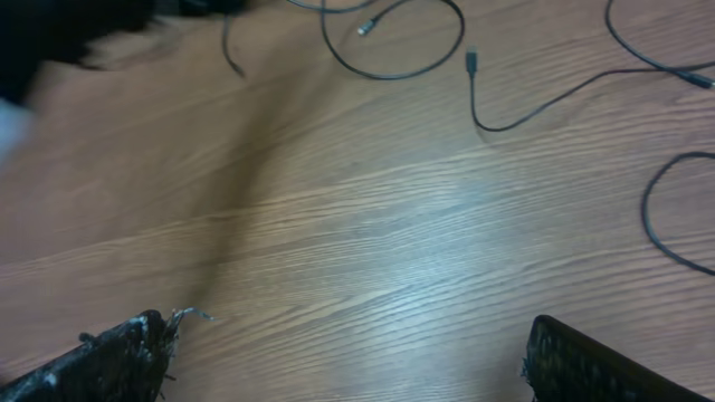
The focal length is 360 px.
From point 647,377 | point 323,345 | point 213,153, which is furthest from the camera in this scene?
point 213,153

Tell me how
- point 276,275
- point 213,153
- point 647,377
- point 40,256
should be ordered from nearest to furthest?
point 647,377, point 276,275, point 213,153, point 40,256

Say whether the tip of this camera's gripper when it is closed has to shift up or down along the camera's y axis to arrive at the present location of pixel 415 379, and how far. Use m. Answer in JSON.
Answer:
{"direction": "down", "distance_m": 0.186}

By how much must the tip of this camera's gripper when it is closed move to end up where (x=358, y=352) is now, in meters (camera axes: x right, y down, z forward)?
(0.005, 0.164, 0.374)

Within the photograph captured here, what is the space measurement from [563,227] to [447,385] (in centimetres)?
23.9

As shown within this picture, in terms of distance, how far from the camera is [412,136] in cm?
52.3

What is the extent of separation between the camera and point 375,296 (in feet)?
1.575

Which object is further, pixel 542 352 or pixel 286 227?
pixel 286 227

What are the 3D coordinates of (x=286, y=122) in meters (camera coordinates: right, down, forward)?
(-0.109, -0.125, 0.587)

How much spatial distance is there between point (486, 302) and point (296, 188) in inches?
12.10

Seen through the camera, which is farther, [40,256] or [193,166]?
[40,256]

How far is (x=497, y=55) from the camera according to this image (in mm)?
520

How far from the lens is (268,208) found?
555mm

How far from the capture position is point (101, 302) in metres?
0.592

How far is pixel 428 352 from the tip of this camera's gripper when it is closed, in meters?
0.396

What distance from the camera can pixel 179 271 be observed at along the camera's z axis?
1.863ft

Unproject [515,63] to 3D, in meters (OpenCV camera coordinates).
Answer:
(0.229, -0.193, 0.510)

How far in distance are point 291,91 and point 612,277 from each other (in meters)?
0.519

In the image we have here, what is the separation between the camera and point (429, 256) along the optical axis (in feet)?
1.557

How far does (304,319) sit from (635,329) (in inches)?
15.48

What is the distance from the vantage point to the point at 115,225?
625 millimetres

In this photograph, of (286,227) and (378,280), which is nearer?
(378,280)

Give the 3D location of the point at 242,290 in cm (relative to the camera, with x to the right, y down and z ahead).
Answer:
(-16.4, 13.5, 53.2)

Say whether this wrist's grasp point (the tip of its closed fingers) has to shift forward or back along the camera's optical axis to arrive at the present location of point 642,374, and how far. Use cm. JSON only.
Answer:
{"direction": "back", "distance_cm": 3.2}

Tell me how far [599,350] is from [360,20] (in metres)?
0.622

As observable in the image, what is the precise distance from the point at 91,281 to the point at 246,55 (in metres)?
0.473

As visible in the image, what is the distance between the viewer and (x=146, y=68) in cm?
70.4
